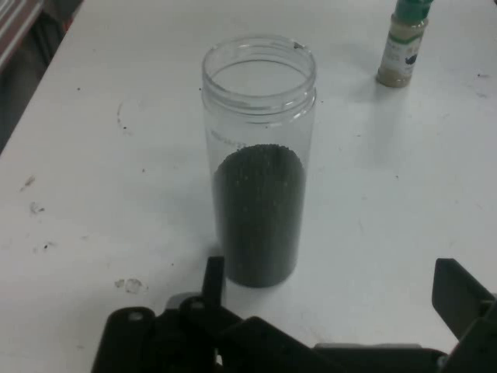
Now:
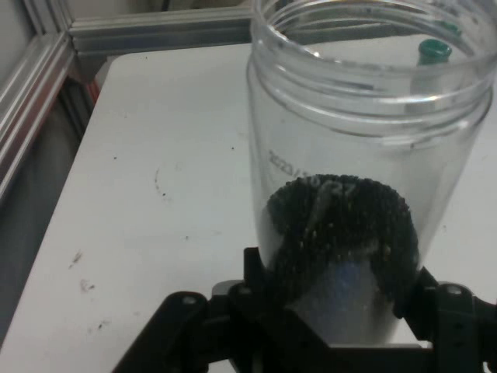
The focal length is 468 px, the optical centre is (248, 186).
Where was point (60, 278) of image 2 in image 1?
[11, 199]
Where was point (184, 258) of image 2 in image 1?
[138, 189]
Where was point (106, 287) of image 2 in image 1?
[56, 211]
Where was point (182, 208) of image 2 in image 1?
[141, 143]
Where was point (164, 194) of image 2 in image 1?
[124, 128]
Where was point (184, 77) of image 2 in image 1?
[158, 16]
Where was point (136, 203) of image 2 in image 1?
[95, 134]
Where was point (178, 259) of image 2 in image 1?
[131, 190]
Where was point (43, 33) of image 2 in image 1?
out of view
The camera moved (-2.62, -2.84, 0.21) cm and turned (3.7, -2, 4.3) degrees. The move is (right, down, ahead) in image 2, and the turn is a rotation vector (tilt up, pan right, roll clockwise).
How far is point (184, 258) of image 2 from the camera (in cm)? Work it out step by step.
Same point in image 1: (138, 189)
Lens distortion: small
With the camera's turn undone = (138, 189) rotated by (-3.7, 2, -4.3) degrees = (156, 227)
Disparity in y = 227 − 258 = -31 px
Pixels from centre = 227 − 186 = 41 px
Depth = (focal length × move down − pixels from centre × move ahead) / disparity = (468 × (-2.84) − 41 × 0.21) / (-31) = (-1329.12 − 8.61) / (-31) = -1337.73 / (-31) = 43.2 cm
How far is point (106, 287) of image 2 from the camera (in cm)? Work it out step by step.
Same point in image 1: (56, 211)
Lens distortion: small
With the camera's turn undone = (56, 211) rotated by (-3.7, 2, -4.3) degrees = (77, 255)
Disparity in y = 255 − 287 = -32 px
Pixels from centre = 255 − 186 = 69 px
Depth = (focal length × move down − pixels from centre × move ahead) / disparity = (468 × (-2.84) − 69 × 0.21) / (-32) = (-1329.12 − 14.49) / (-32) = -1343.61 / (-32) = 42.0 cm
